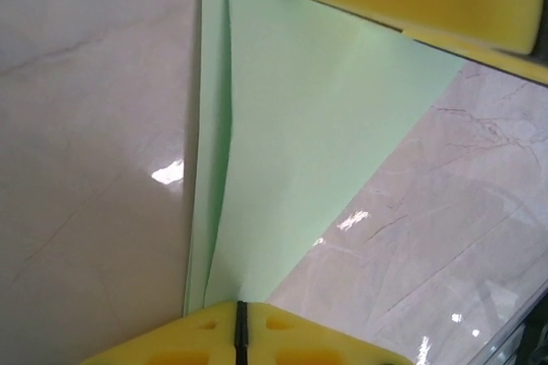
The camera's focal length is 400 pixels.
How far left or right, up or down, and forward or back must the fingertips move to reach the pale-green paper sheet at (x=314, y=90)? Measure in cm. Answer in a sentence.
Shift 1.6 cm to the right, 5.1 cm up and 1.7 cm forward.
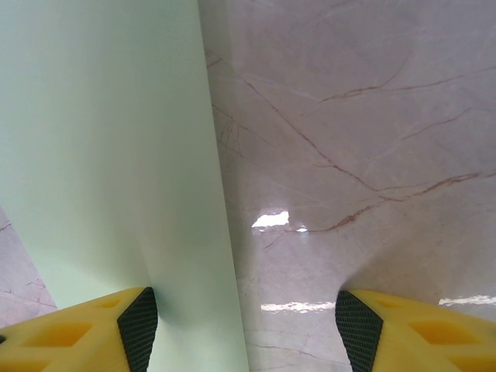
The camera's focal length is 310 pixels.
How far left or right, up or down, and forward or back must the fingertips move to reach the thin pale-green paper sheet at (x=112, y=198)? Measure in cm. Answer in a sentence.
Shift 4.2 cm to the left, 2.9 cm up and 1.3 cm forward.
